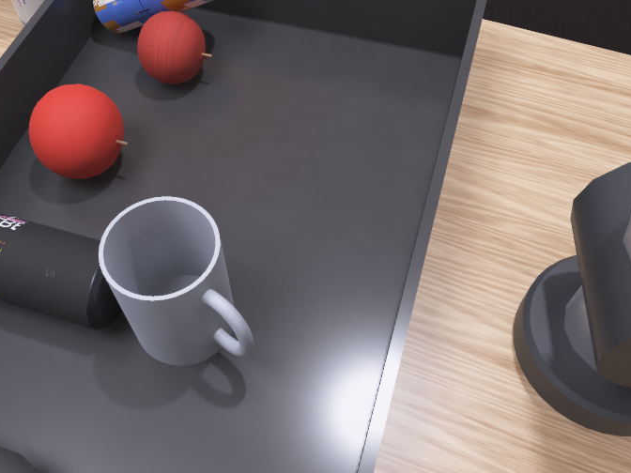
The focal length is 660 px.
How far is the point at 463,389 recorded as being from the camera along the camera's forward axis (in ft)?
1.616

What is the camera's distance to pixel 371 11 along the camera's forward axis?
0.660 metres

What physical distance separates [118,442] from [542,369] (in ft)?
0.995

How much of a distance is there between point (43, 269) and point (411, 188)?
31.4cm

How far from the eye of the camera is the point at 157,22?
60.3cm

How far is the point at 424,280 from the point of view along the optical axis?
21.31 inches

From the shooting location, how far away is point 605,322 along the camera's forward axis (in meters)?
0.390

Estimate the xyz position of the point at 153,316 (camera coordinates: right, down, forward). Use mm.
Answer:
(-106, 52, 423)

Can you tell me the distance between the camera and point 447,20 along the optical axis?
2.116 ft

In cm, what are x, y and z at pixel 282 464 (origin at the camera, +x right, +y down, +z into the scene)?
(-2.3, 15.9, 45.8)

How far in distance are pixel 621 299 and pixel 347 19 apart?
1.364 ft

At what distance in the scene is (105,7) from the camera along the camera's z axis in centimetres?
64.6

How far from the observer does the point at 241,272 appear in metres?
0.539

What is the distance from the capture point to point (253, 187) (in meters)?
0.586

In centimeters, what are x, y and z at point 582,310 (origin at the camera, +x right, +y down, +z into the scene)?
(17.8, 4.9, 45.2)

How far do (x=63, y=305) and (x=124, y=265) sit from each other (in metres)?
0.054
